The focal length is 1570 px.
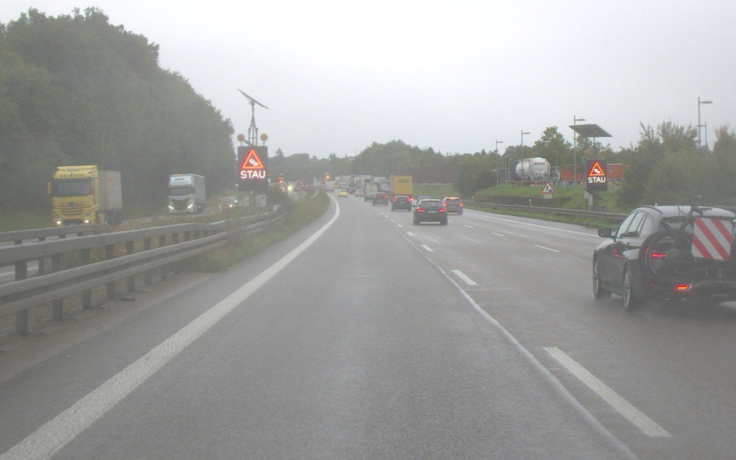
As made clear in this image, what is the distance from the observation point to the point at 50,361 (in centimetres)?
1494

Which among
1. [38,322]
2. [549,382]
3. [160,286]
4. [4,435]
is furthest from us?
[160,286]

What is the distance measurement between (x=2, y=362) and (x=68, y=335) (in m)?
2.88

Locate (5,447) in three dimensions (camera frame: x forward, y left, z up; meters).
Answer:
(9.80, 2.26, -1.35)

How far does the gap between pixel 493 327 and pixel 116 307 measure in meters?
5.88

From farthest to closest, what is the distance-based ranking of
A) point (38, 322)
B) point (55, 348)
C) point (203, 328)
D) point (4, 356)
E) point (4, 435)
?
1. point (203, 328)
2. point (38, 322)
3. point (55, 348)
4. point (4, 356)
5. point (4, 435)

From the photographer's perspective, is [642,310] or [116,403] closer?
[116,403]

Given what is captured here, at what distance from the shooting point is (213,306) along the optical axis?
2212cm

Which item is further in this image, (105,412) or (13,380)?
(13,380)

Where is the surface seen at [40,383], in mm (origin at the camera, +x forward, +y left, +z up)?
(13009, 2714, -1263)

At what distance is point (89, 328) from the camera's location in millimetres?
18532

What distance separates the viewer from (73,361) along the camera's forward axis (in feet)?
49.5

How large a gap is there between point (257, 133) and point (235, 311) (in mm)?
51524

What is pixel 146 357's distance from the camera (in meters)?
15.0

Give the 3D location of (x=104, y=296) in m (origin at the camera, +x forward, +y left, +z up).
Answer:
(21.34, 3.59, -0.91)

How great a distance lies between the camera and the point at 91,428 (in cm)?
1045

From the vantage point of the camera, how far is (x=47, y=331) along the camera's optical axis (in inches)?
717

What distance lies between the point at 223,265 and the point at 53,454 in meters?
22.9

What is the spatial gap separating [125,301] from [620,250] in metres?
7.73

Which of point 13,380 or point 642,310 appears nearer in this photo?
point 13,380

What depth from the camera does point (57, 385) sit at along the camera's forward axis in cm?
1290

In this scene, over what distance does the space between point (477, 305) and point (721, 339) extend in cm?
502

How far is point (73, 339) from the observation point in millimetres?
17107
